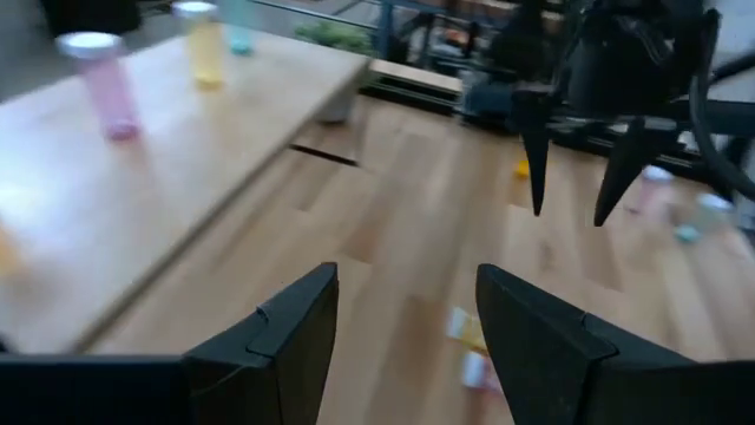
Q1. Tell me: is the yellow bottle at (208, 60) closer to or farther from the camera than the pink bottle at (92, 47)?
A1. Farther.

Q2. Toward the yellow bottle at (208, 60): must the pink bottle at (92, 47) shift left or right in the frame?
A2. Right.

